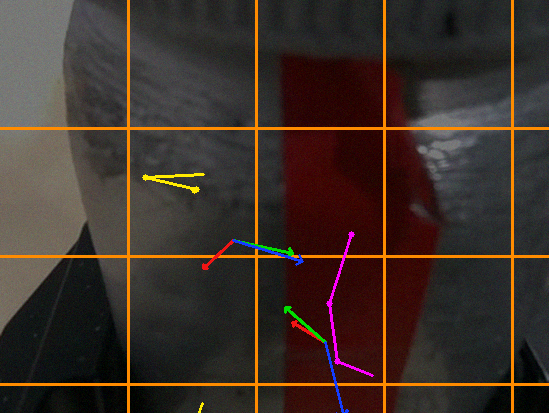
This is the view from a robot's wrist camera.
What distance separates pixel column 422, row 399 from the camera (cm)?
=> 5.9 cm
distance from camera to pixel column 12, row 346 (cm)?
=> 6.2 cm
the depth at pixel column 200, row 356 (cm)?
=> 5.6 cm
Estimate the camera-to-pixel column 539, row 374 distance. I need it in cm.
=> 6.2 cm
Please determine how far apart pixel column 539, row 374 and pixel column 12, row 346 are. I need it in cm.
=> 5.6 cm
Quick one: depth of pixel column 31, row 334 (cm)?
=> 6.3 cm
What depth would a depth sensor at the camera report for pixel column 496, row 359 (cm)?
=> 6.0 cm
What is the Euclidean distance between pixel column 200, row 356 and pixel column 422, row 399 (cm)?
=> 2.2 cm
